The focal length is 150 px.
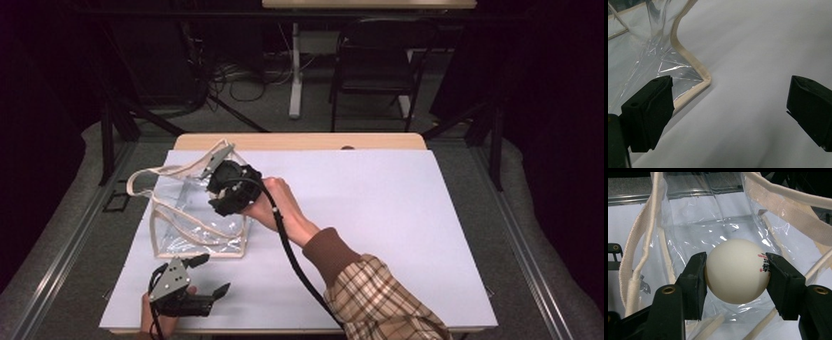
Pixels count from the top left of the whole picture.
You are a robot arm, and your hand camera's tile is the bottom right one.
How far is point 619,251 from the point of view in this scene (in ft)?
0.615

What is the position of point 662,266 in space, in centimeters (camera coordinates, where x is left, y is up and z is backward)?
(10.4, -1.8, -28.0)

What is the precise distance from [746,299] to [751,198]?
189 millimetres

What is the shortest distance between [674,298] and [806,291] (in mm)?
58

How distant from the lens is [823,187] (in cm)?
124.2

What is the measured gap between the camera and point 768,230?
0.359 meters

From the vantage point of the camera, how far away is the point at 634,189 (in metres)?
1.150

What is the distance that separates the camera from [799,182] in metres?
1.316

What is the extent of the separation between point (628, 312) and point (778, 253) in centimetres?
31.7

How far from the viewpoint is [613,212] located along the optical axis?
30.6 cm

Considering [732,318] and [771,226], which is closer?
[732,318]

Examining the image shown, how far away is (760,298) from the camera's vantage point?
285 mm

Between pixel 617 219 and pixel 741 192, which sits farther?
pixel 741 192

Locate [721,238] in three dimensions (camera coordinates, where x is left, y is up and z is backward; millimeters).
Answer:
(-3, 37, -328)

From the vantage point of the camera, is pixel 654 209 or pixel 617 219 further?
pixel 617 219

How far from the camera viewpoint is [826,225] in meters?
0.177

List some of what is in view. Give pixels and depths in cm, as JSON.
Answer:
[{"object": "white ping-pong ball", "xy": [737, 277], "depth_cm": 8.1}, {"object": "open bag", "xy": [715, 224], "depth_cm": 33.9}]

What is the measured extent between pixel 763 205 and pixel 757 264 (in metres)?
0.180
